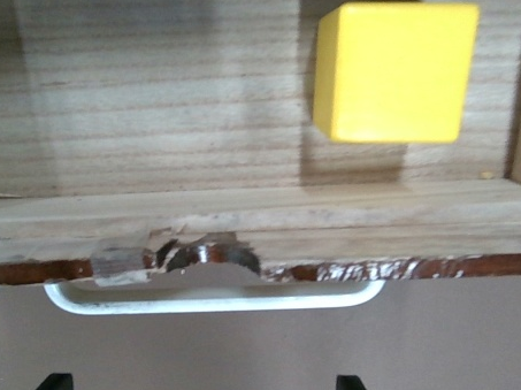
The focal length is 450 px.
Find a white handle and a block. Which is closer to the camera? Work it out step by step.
White handle: at (66, 296), depth: about 21.5 cm
Block: at (393, 61), depth: about 15.9 cm
Depths: 15.9 < 21.5
Answer: block
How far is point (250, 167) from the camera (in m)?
0.22
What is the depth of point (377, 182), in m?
0.22
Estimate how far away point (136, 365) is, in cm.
40.4
